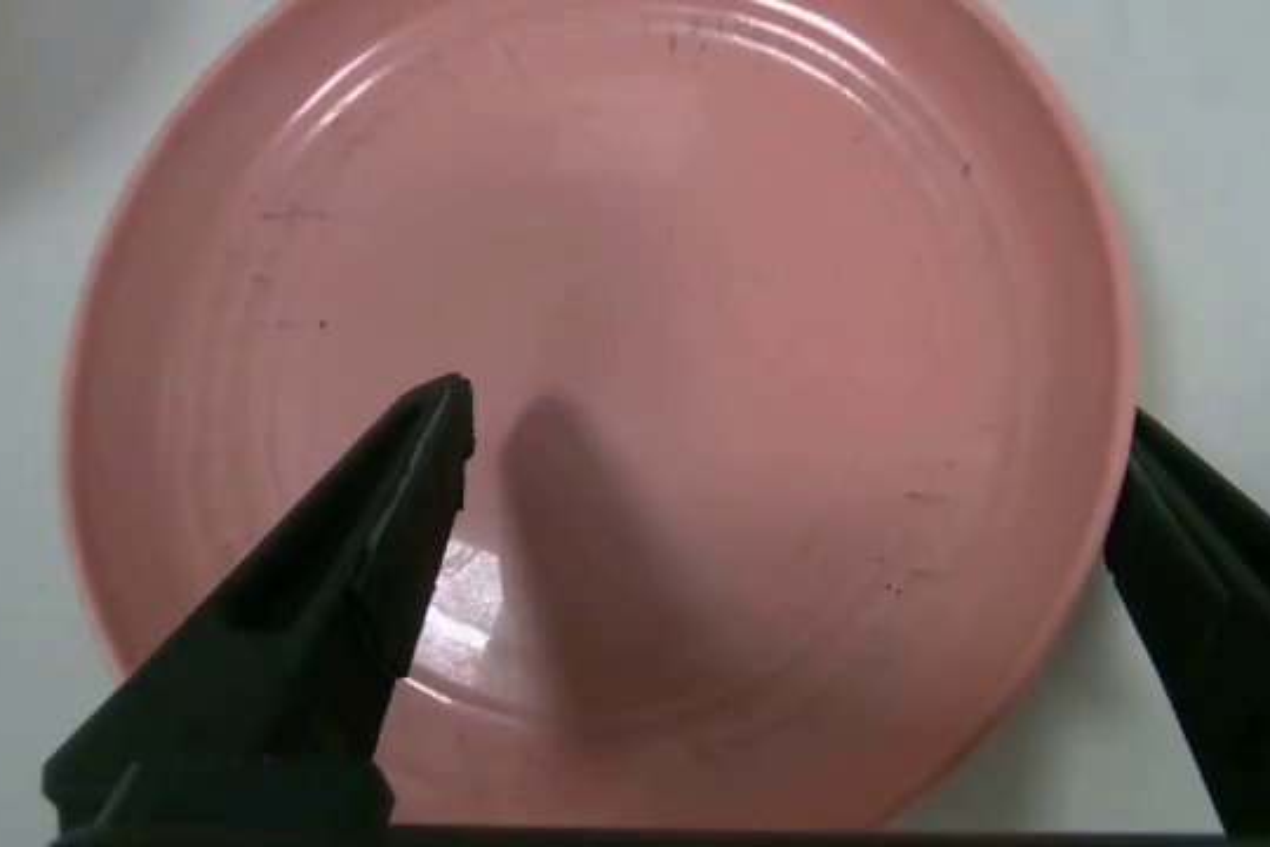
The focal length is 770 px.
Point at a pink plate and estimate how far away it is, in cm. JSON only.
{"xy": [723, 219], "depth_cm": 14.9}
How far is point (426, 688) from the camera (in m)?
0.14
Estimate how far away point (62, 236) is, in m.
0.18
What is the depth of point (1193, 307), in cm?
15.0
